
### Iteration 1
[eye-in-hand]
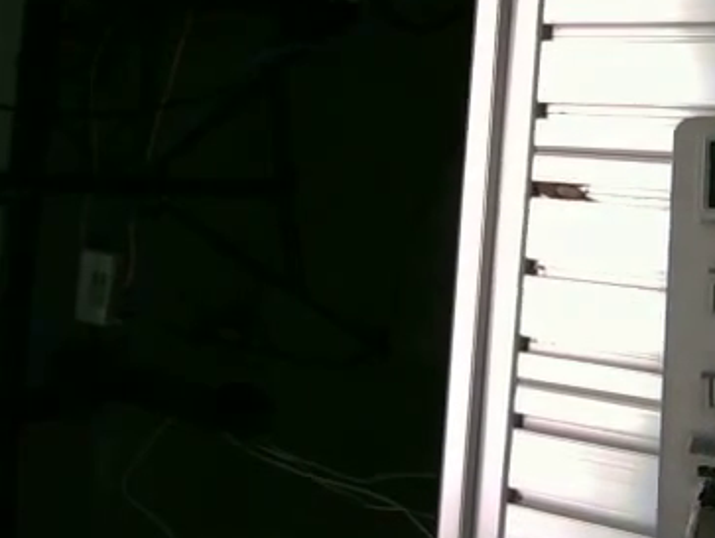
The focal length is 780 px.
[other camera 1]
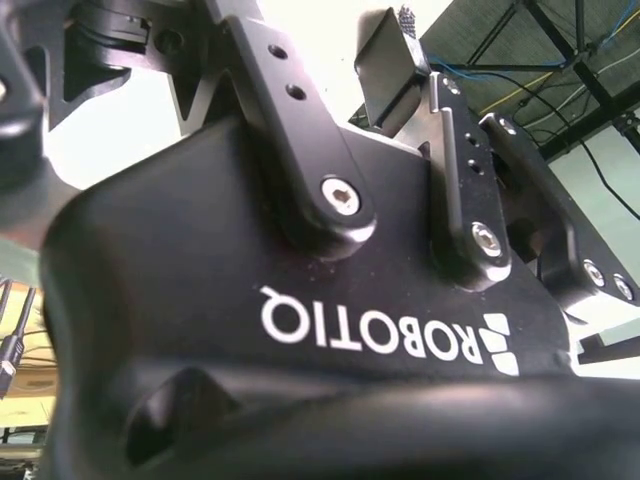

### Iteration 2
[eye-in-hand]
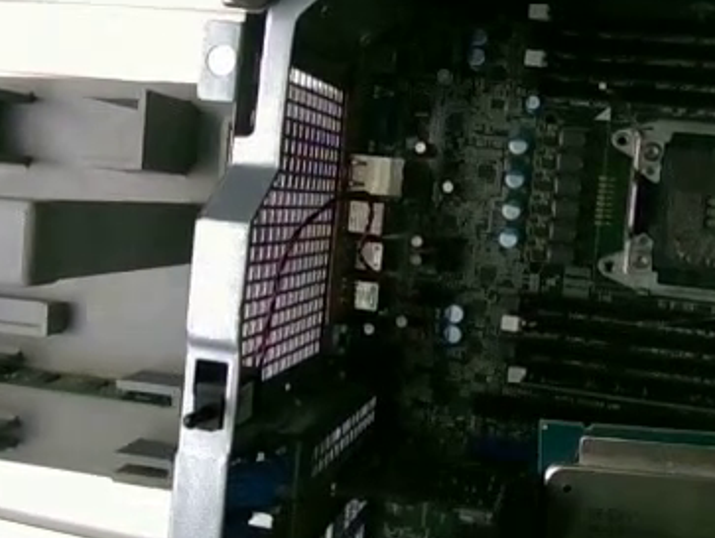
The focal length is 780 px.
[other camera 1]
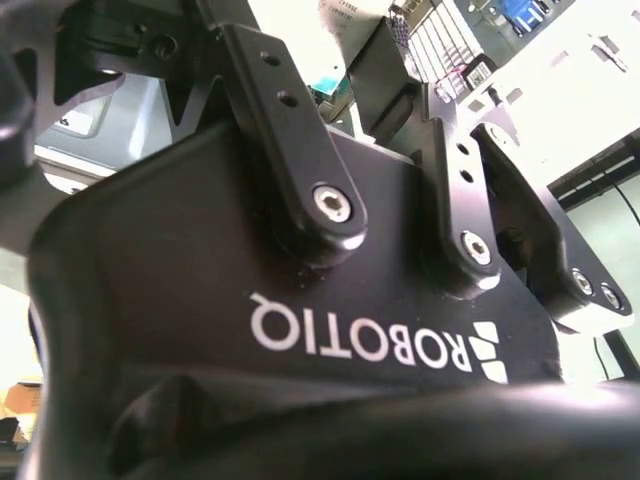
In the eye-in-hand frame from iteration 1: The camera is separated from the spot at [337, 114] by 4.1 feet.
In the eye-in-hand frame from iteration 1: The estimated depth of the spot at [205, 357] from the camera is 4.5 feet.
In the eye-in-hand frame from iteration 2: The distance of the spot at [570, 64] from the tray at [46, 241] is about 0.6 feet.
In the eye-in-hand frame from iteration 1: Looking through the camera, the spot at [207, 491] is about 4.6 feet away.
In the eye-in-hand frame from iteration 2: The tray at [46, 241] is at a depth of 0.8 feet.
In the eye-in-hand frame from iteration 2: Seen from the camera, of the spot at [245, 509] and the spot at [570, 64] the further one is the spot at [570, 64].
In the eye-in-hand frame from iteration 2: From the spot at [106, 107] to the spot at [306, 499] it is 0.7 feet.
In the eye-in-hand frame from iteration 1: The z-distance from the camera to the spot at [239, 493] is 4.5 feet.
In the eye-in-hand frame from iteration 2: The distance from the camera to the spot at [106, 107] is 1.1 feet.
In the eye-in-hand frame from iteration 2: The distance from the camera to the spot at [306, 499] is 0.8 feet.
